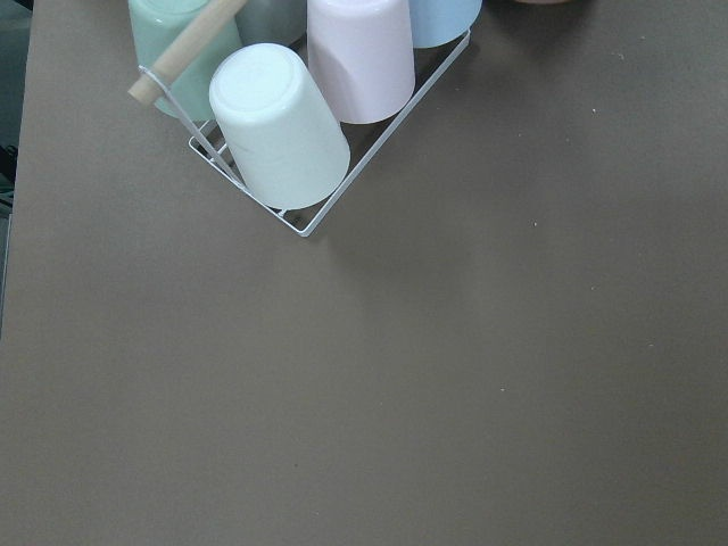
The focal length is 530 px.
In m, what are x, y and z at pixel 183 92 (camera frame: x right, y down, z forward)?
(-0.115, -0.117, 0.338)

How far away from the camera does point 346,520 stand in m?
0.400

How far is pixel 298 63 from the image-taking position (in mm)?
295

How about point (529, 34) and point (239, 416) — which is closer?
point (239, 416)

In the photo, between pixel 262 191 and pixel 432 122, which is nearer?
pixel 262 191

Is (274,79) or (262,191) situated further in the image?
(262,191)

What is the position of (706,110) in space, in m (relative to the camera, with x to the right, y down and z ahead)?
(0.282, -0.136, 0.433)

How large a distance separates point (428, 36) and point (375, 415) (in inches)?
11.19

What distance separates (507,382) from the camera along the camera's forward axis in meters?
0.408

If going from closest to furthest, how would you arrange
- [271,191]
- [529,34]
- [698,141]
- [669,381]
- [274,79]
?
[274,79]
[271,191]
[669,381]
[698,141]
[529,34]

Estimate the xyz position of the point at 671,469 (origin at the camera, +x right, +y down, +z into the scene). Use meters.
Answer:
(0.225, 0.141, 0.386)

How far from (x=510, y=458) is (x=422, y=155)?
9.95 inches

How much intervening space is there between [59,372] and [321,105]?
1.054ft

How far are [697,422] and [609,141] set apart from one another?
0.229 m

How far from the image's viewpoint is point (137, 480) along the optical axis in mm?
421

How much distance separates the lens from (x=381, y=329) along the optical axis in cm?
42.5

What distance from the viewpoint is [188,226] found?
1.500 ft

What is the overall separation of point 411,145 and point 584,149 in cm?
14.2

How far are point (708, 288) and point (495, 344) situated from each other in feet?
0.553

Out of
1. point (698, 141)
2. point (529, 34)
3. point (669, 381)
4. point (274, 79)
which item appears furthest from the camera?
point (529, 34)

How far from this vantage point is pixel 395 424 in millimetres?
410

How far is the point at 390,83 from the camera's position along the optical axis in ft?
1.140

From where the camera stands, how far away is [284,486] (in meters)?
0.409
